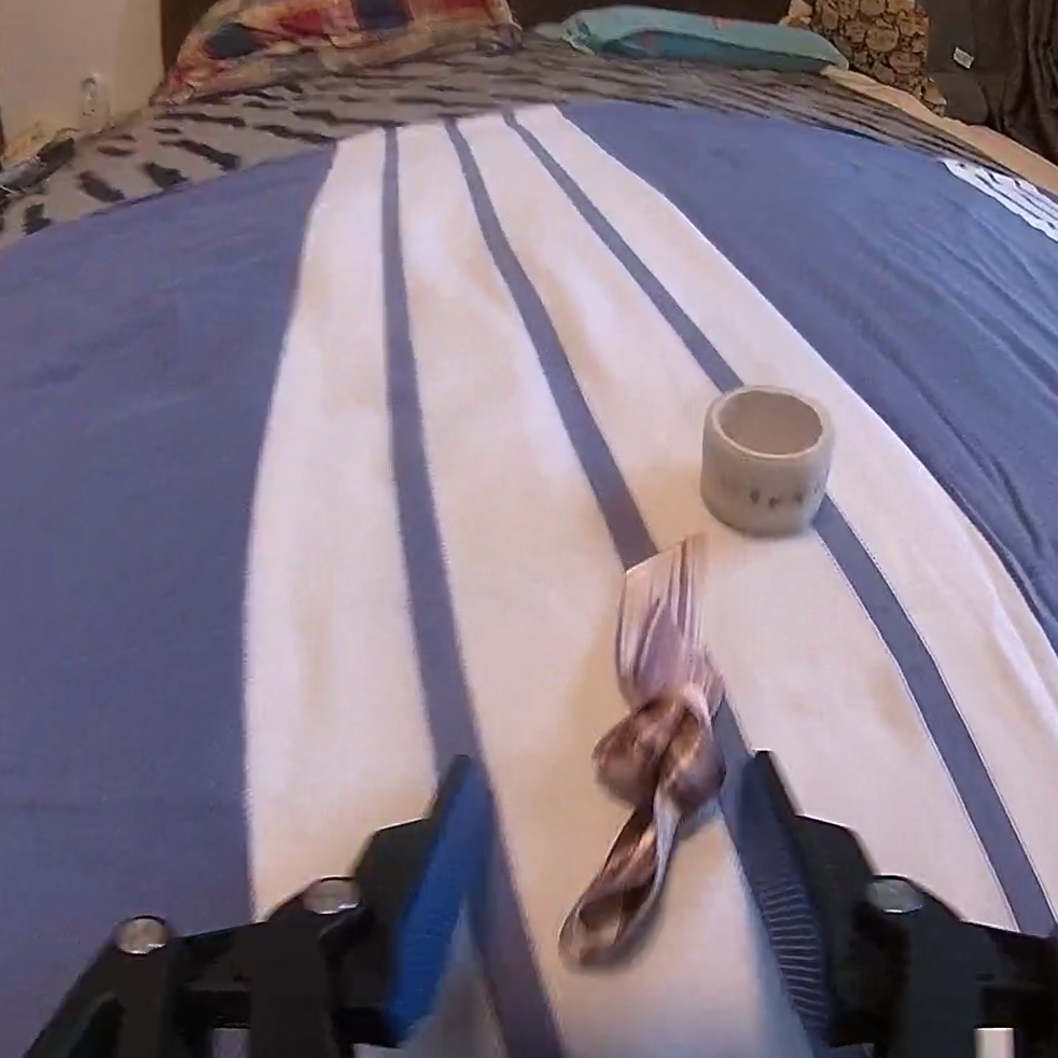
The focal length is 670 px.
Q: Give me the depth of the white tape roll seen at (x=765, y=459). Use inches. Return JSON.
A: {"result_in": 6.1}
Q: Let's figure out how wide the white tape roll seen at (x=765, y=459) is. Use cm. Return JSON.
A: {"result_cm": 3.3}
